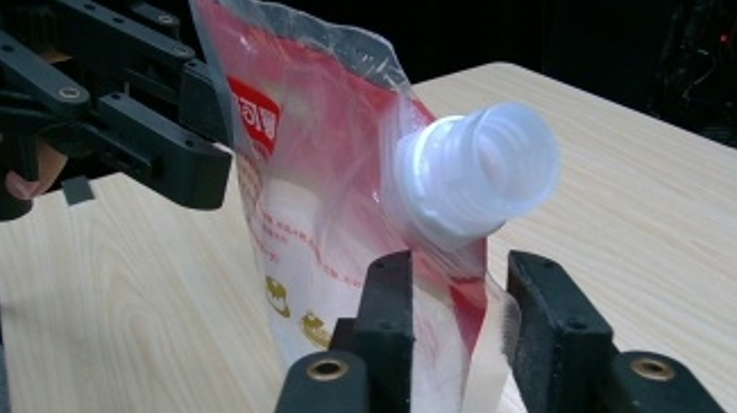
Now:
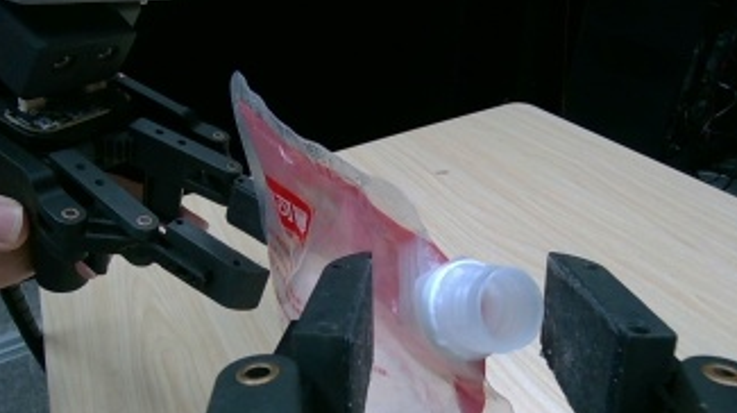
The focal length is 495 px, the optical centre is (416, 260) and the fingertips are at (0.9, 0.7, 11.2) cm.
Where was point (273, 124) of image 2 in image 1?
[229, 0]
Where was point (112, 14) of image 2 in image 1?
out of view
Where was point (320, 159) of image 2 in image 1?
[283, 28]
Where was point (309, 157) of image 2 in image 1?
[271, 32]
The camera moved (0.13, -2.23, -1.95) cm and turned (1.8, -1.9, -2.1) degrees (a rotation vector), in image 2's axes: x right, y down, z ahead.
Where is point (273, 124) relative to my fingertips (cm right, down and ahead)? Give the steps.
Same point in image 1: (229, 0)
Lens distortion: small
Without the rotation = (229, 0) rotated by (-1.8, 1.9, 2.1) degrees = (259, 16)
Shift in y = 16 − 124 = -108 px
Pixels from centre = 16 − 260 = -244 px
Depth = (focal length × move down − pixels from centre × move ahead) / shift = (495 × (-2.23) − (-244) × (-1.95)) / (-108) = (-1103.85 − 475.8) / (-108) = -1579.65 / (-108) = 14.6 cm
Right of the camera = (x − centre x) × depth / focal length = (273 − 416) × 14.6 / 495 = -4.2 cm
Down from the camera = (y − centre y) × depth / focal length = (124 − 260) × 14.6 / 495 = -4.0 cm
Offset = (right, down, depth) − fingertips = (-4.2, -4.0, 14.6) − (0.9, 0.7, 11.2) = (-5.1, -4.7, 3.4) cm
Would closing now pinch that exact spot? no
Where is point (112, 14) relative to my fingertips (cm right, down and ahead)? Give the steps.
Same point in image 1: out of view, so can't triangulate
Depth by eye ≈ 18.5 cm
Right of the camera ≈ -11.5 cm
Down from the camera ≈ -9.3 cm
Offset = (right, down, depth) − fingertips = (-11.5, -9.3, 18.5) − (0.9, 0.7, 11.2) = (-12.4, -10.0, 7.3) cm
Would closing now pinch that exact spot? no
